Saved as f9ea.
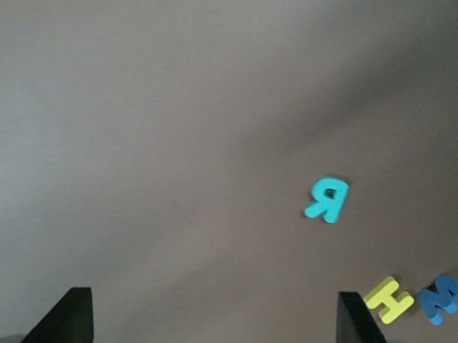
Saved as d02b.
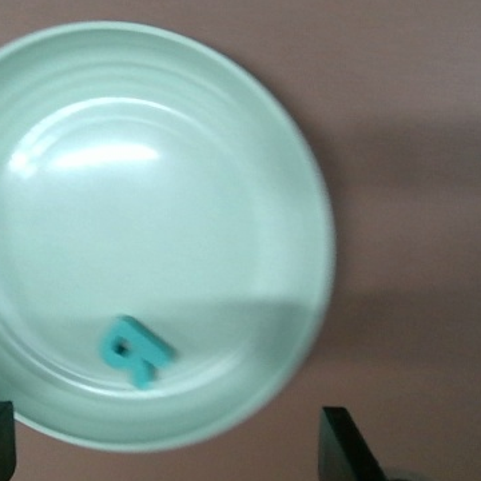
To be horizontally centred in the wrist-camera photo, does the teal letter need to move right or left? Right
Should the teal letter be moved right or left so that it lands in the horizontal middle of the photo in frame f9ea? Left
